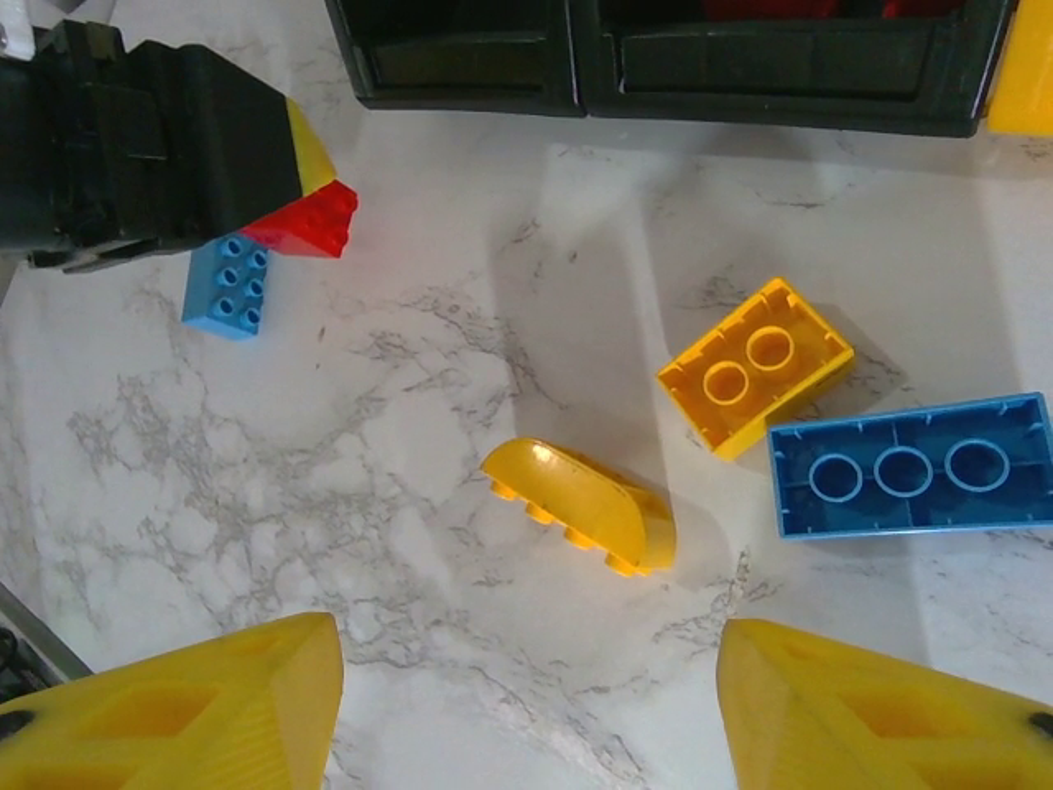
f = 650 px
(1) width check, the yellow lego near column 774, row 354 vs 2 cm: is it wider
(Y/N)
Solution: Y
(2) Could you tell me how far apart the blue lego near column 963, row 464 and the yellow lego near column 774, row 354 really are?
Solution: 5.6 cm
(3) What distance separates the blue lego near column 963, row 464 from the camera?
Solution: 16.2 cm
